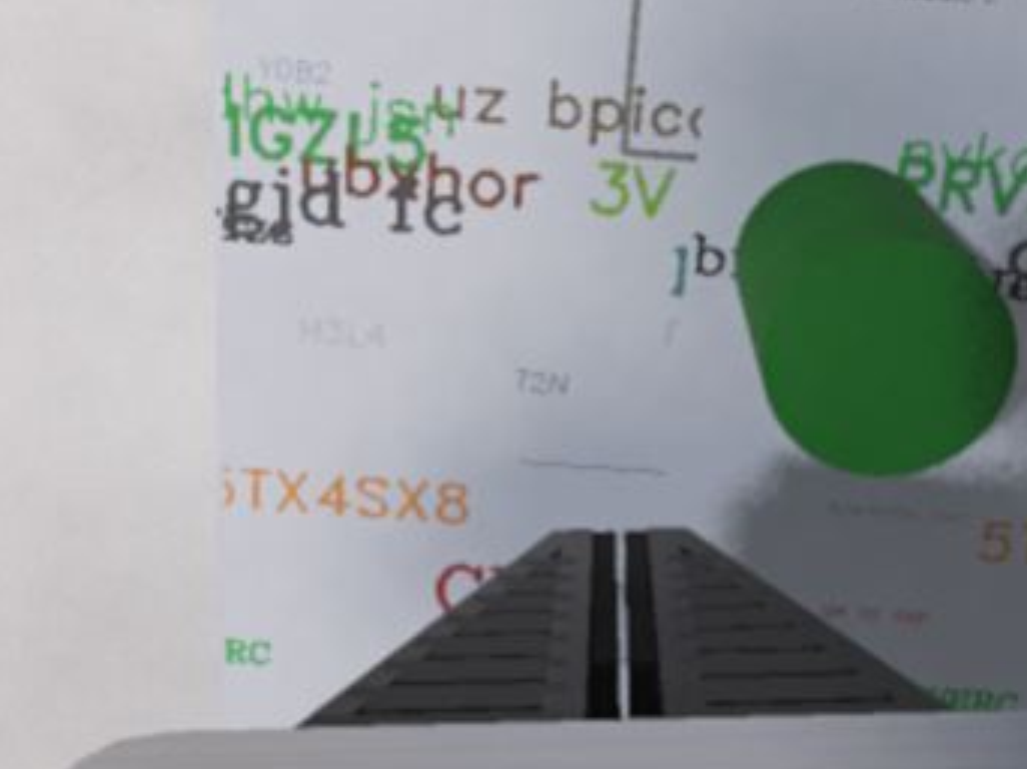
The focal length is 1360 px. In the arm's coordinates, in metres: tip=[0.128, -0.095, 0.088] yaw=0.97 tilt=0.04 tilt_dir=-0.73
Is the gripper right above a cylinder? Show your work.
Cylinder: at (872, 322)
Where the gripper would land: (617, 307)
Error right in the image ≈ 0.028 m
Error up in the image ≈ 0.010 m
Image right, in the arm's axes = (cos(yaw), sin(yaw)) = (cos(0.97), sin(0.97)) = (0.565, 0.825)
Image up, in the arm's axes = (-sin(yaw), cos(yaw)) = (-0.825, 0.565)
Move = error right × image right + error up × image up = 0.028 × (0.565, 0.825) + 0.010 × (-0.825, 0.565) = (0.008, 0.029) m
New position = tip + move = (0.128, -0.095) + (0.008, 0.029) = (0.136, -0.066) m
Distance to move = √(0.008² + 0.029²) = 0.030 m
Lined up (within 0.02 m)? 0.030 ≥ 0.02, so no
